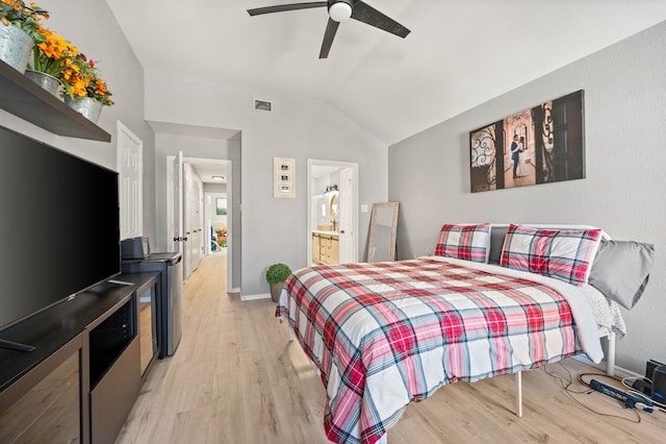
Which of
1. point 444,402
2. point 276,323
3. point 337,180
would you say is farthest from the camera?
point 337,180

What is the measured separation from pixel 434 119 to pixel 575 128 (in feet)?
5.64

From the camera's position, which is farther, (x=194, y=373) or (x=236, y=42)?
(x=236, y=42)

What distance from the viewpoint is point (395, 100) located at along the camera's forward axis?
385 centimetres

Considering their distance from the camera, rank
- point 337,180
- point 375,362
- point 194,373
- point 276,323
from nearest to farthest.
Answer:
point 375,362
point 194,373
point 276,323
point 337,180

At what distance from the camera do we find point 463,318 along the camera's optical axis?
57.9 inches

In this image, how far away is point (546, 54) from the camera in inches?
96.3

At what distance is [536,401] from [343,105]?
4.04 metres

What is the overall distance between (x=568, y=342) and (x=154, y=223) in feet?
14.4

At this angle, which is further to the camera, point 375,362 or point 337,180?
point 337,180

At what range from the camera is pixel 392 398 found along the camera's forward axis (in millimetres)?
1238

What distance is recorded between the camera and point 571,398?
6.12 ft

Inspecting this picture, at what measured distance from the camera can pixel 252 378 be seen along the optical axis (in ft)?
6.90

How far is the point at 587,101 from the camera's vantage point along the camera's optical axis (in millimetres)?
2330

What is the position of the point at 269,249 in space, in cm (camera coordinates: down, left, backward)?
(40, 93, -424)

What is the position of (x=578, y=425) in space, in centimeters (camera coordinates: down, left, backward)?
(112, -135, -162)

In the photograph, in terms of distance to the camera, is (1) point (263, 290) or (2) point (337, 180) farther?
(2) point (337, 180)

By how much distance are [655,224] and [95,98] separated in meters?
3.60

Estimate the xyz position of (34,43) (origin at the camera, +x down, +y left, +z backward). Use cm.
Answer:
(-69, 116, -114)

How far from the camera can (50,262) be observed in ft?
3.72

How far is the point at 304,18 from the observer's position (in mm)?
2719

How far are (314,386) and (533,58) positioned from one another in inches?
125

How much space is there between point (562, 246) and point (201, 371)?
2824 millimetres
